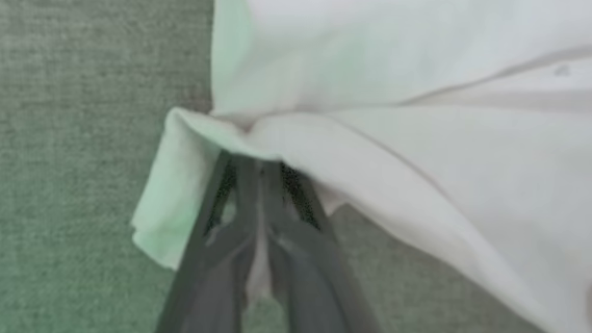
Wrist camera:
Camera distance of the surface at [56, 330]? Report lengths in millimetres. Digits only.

99

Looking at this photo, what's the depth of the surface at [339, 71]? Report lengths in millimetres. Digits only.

88

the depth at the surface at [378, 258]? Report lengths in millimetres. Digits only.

110

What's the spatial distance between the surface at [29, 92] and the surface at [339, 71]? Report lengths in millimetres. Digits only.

53

